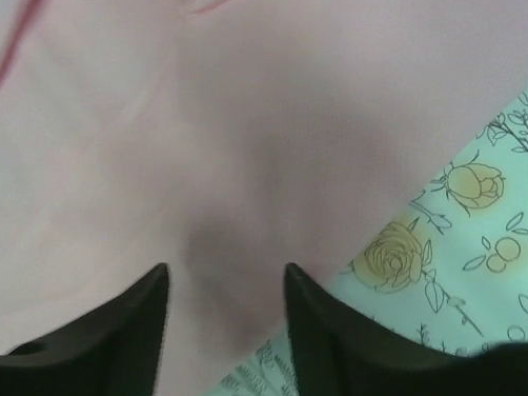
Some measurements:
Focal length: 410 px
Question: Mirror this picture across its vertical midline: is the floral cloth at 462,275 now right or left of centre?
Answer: left

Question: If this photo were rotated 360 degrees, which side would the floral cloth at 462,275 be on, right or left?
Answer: right

